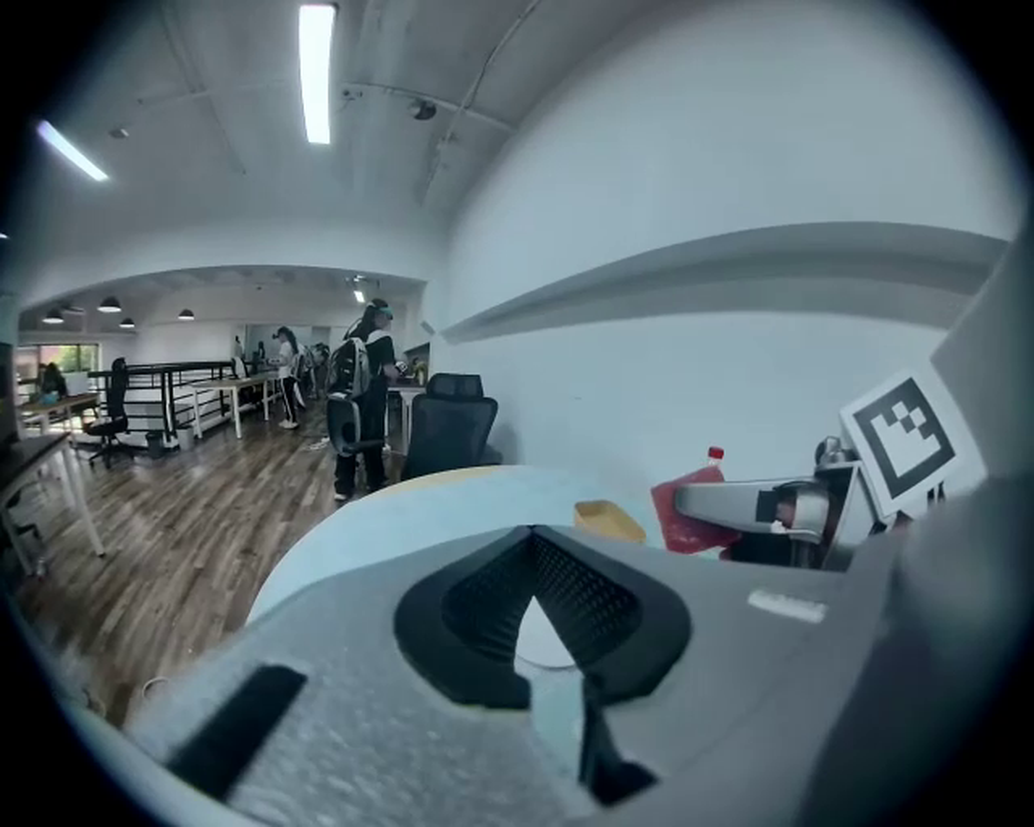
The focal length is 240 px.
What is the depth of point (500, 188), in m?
1.485
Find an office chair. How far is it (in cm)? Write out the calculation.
Location: (448, 425)
Edge pixels: (411, 437), (487, 441)
Size in pixels = sqrt((487 - 411)^2 + (441 - 437)^2) = 76 px
True size ≈ 45.9 cm
Depth = focal length * true size / size in pixels = 240 * 45.9 / 76 = 144.9 cm
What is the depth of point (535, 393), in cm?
140.9
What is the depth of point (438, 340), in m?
3.121
